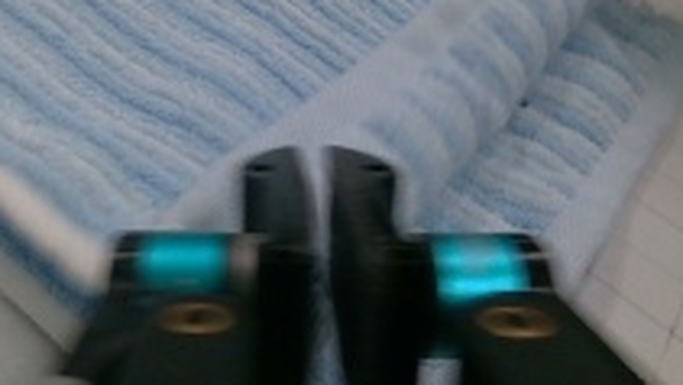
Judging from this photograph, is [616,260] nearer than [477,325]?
No

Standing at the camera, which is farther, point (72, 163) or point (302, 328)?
point (72, 163)

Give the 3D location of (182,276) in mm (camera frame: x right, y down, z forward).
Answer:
(-18, 9, 78)

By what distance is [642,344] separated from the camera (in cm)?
18.1

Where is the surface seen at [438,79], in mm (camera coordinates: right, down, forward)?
(24, -28, 180)

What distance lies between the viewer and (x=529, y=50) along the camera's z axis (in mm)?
208

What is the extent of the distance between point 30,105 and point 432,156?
9.7 cm

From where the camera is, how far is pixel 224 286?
78 mm

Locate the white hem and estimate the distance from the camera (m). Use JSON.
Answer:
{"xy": [406, 69], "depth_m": 0.179}

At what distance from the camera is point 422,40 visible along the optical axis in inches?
7.43

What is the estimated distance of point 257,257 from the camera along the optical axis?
0.080 metres

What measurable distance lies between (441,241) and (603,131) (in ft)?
0.530

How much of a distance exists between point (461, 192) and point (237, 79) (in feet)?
0.219

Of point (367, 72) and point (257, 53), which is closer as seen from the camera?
point (367, 72)

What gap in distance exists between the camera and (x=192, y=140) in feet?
0.563

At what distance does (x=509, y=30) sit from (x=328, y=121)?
0.073 meters

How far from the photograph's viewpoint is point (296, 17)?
0.218 m

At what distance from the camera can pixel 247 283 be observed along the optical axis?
0.256 feet
